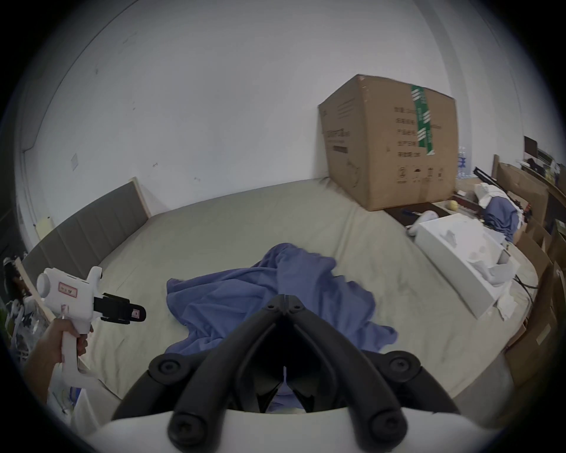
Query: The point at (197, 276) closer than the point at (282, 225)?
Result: yes
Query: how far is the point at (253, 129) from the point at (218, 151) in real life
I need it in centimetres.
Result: approximately 27.5 cm
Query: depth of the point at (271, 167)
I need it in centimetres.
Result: approximately 107.2 cm
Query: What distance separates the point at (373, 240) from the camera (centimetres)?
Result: approximately 41.9 cm
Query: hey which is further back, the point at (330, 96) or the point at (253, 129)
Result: the point at (253, 129)
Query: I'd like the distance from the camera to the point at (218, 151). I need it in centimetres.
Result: approximately 100.2 cm
